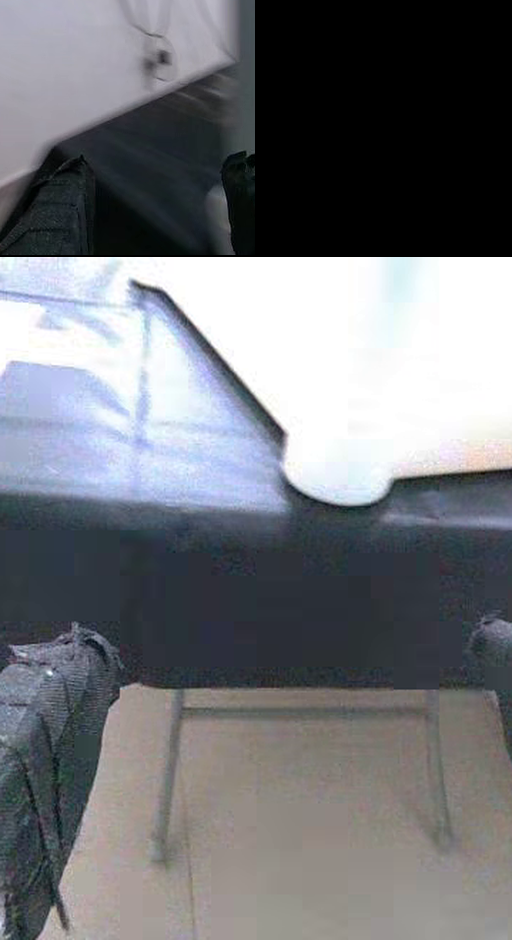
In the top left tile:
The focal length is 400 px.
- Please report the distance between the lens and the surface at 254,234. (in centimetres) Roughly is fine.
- 8cm
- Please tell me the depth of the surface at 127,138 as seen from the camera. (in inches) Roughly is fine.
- 17in
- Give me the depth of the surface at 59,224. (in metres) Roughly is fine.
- 0.07m
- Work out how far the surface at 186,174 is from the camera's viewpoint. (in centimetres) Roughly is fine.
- 36cm
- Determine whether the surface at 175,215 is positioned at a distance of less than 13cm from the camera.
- no
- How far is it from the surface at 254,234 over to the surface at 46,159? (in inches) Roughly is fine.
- 14in
